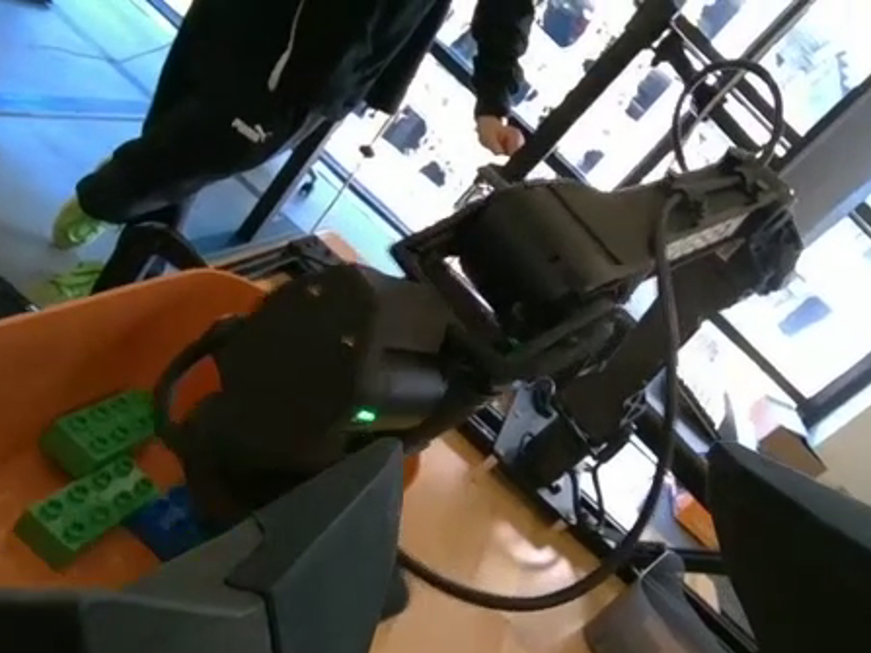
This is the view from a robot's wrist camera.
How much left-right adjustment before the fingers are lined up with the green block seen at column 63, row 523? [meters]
Left by 0.221 meters.

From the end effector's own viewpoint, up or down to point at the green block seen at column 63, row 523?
Down.

